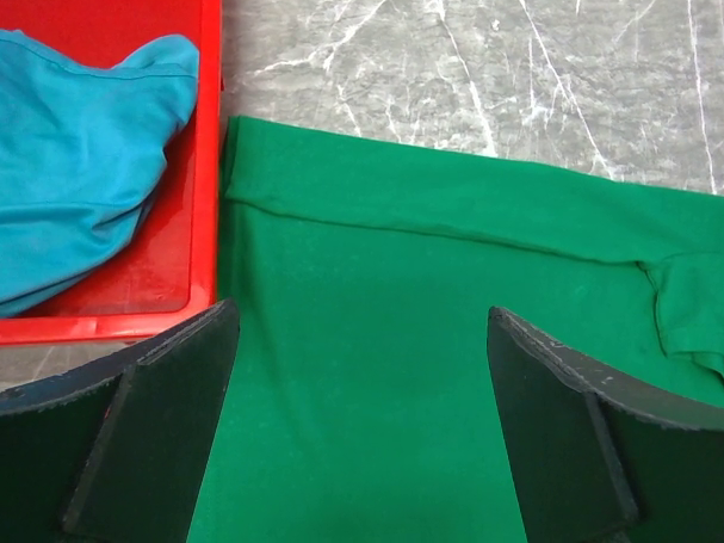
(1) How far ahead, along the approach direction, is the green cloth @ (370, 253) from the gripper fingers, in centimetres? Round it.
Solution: Approx. 16 cm
